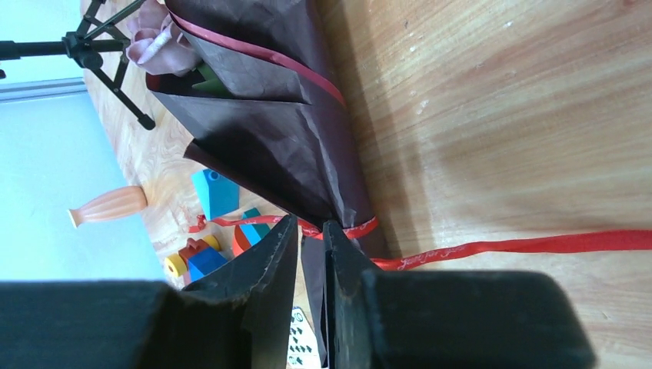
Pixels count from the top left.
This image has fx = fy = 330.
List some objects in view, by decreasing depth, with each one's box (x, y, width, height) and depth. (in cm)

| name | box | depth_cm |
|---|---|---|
| wooden vase | [68, 186, 80, 42] | 65.3 |
| colorful wooden toy | [164, 235, 57, 43] | 38.1 |
| black tripod | [0, 0, 155, 130] | 37.1 |
| white dotted card | [288, 307, 33, 62] | 32.8 |
| blue toy block | [191, 169, 48, 51] | 31.0 |
| red ribbon | [189, 214, 189, 26] | 18.8 |
| red ribbon | [372, 230, 280, 41] | 10.8 |

